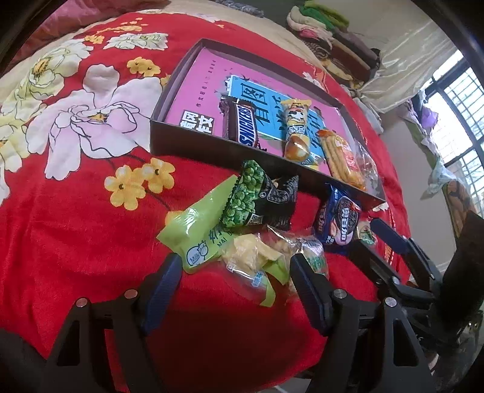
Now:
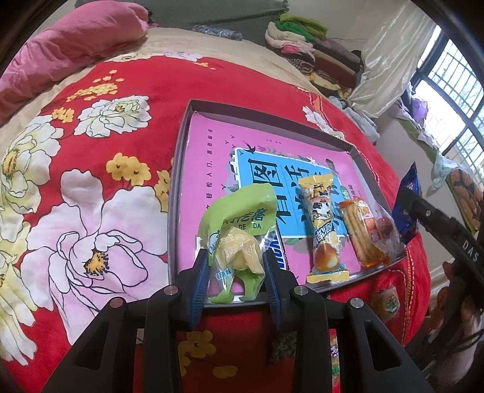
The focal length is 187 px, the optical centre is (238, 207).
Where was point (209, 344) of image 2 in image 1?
[169, 175]
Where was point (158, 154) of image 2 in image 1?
[168, 64]
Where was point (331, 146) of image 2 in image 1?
[322, 100]
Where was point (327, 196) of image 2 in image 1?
[303, 109]
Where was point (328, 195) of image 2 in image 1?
[304, 109]
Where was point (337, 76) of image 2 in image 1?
[351, 67]
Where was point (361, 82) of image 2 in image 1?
[373, 78]
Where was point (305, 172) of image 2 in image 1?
hidden
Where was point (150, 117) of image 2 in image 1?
[166, 46]
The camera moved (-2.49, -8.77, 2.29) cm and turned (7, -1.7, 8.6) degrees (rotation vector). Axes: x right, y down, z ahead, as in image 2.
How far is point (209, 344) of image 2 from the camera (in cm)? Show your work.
Same point in image 1: (169, 175)
Lens distortion: too large to triangulate
Depth by eye: about 9.6 cm
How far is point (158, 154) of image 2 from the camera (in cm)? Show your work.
Same point in image 1: (168, 64)
Lens distortion: too large to triangulate
Depth by eye: about 17.0 cm
